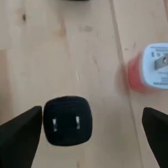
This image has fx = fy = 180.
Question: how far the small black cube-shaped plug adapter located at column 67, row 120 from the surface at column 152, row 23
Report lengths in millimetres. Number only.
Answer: 112

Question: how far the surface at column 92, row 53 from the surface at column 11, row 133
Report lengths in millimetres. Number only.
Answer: 98

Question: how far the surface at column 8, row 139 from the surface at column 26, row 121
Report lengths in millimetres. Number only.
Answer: 17

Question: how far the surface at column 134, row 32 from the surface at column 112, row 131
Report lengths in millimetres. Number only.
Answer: 84

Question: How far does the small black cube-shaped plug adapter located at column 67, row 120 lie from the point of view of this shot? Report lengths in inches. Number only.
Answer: 4.1

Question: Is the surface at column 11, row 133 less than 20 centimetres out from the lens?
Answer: Yep

